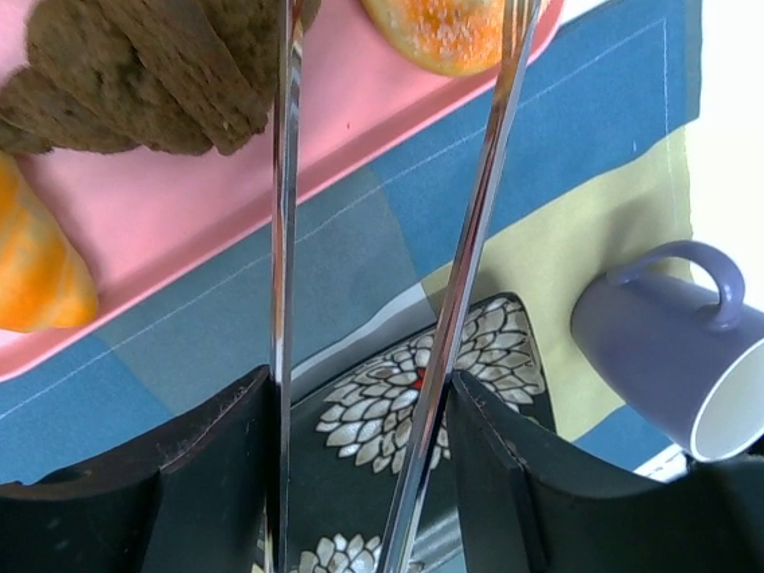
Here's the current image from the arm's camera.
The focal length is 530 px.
**Question:** Mirror this picture across its horizontal midline: is the golden croissant now right or left of centre?
**Answer:** left

**Question:** If the gripper moved left, as seen from its wrist camera, would that carry it toward the golden croissant?
**Answer:** yes

**Question:** Suppose a haze effect is added that grows stronger toward the top of the picture; which of the dark brown pastry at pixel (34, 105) or the golden croissant looks hazier?
**Answer:** the dark brown pastry

